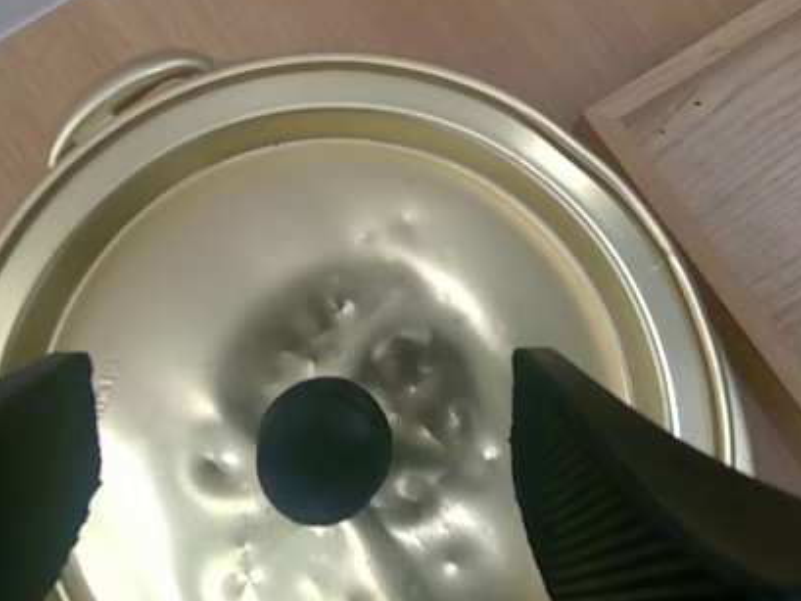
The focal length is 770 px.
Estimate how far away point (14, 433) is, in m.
0.094
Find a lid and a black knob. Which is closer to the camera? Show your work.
Lid: pixel (363, 228), depth ≈ 18.5 cm
Black knob: pixel (324, 437), depth ≈ 15.4 cm
Comparison: 15.4 < 18.5
Closer to the camera: black knob
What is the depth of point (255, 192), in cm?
18.5
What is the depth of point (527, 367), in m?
0.112
